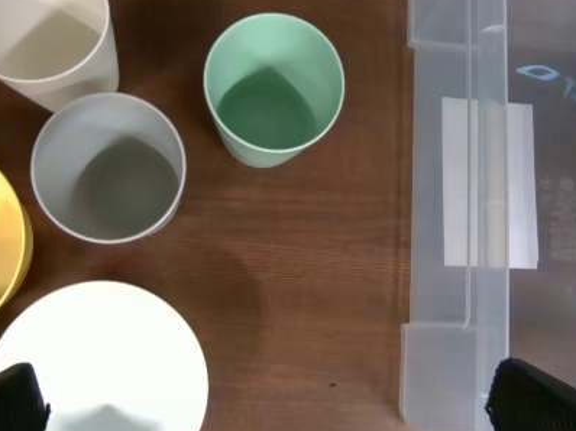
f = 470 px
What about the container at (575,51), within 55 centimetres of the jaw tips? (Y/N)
Y
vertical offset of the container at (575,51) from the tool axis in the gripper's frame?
up 3.1 centimetres
